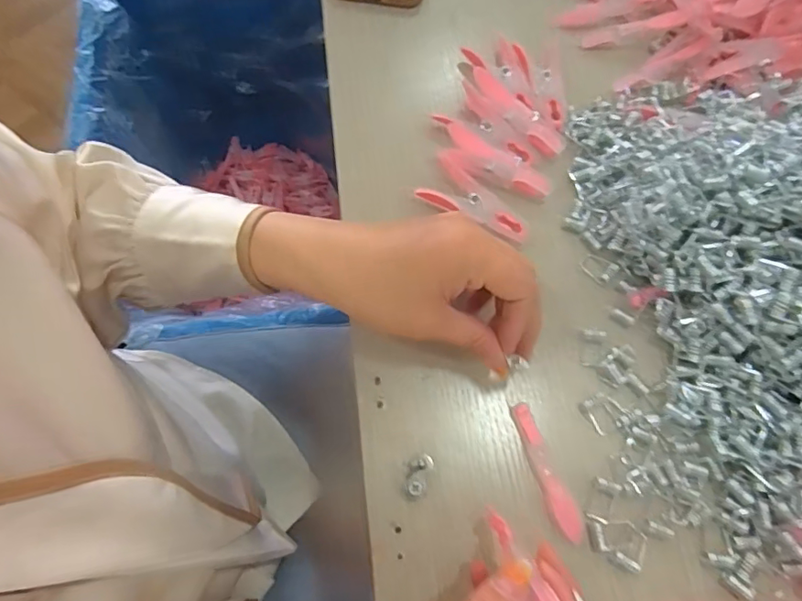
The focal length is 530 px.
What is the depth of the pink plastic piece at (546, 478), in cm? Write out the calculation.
Edge pixels: (512, 406), (580, 543)
Real size ≈ 8.7 cm
Size in pixels = √((580 − 512)² + (543 − 406)²) = 153 px
Depth = focal length × real size ÷ size in pixels = 530 × 8.7 ÷ 153 = 30.1 cm
